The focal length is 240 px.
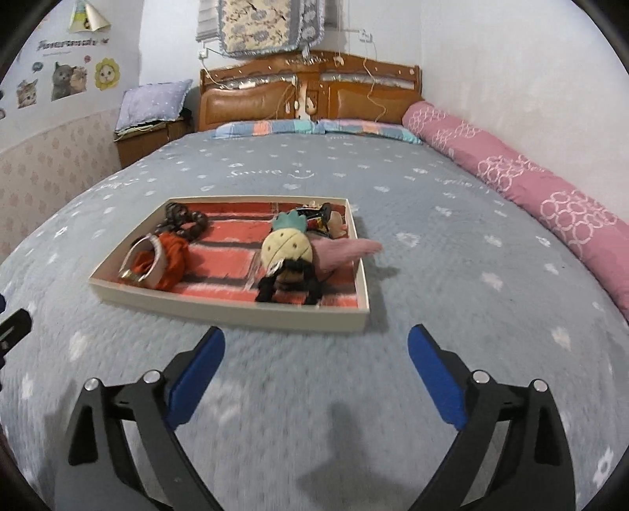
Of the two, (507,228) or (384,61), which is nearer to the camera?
(507,228)

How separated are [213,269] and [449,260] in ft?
1.04

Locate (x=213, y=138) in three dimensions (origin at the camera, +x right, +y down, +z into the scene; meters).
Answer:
(-0.607, -0.716, 1.232)

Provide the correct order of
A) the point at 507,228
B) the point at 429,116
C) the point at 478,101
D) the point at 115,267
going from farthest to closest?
1. the point at 429,116
2. the point at 478,101
3. the point at 507,228
4. the point at 115,267

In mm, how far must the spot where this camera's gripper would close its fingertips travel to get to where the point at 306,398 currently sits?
80

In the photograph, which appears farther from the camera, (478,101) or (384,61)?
(384,61)

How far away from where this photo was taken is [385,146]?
3.496 ft

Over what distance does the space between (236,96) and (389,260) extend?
1829 mm

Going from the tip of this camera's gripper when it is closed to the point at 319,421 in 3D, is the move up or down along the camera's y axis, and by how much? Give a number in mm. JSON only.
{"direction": "down", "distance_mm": 83}

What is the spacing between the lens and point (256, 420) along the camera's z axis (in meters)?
0.15

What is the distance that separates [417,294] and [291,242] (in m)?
0.15

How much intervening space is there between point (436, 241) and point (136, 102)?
223.2 cm

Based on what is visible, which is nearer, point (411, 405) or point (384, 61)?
point (411, 405)

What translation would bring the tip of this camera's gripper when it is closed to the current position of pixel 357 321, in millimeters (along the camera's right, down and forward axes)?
(35, 18, 73)

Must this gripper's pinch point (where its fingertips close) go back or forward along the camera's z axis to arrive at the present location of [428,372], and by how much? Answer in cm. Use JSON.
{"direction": "back", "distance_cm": 4.2}

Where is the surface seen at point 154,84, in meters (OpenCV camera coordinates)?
(-1.331, -1.443, 1.275)

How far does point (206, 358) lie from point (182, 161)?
97.4 cm

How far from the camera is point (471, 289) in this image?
0.26 metres

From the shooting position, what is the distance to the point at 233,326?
21.6 centimetres

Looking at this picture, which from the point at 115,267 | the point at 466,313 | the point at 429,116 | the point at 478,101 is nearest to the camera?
the point at 466,313

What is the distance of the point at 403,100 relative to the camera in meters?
1.45

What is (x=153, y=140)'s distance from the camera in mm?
1375

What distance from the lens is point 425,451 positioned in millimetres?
119

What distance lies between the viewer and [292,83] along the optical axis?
4.792 feet

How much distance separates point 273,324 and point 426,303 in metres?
0.16

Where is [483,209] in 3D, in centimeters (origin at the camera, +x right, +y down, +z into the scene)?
(40.3, -11.6, 47.0)

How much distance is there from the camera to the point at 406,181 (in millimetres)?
593
